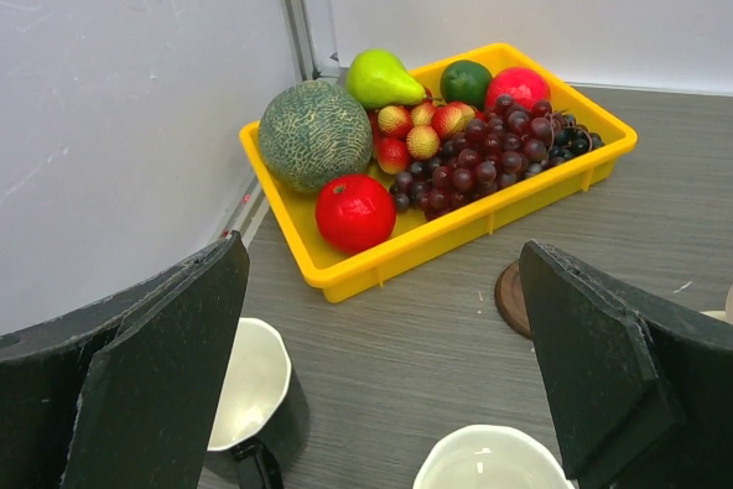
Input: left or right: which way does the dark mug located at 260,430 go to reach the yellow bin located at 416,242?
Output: Right
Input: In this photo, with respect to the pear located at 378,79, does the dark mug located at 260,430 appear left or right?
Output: Left
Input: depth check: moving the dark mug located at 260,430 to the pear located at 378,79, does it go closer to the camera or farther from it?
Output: Farther
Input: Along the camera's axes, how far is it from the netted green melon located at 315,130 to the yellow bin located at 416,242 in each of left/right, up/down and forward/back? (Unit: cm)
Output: Right by 9.6 cm / down by 10.3 cm / back by 3.6 cm
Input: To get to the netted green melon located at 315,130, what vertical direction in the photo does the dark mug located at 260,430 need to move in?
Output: Up
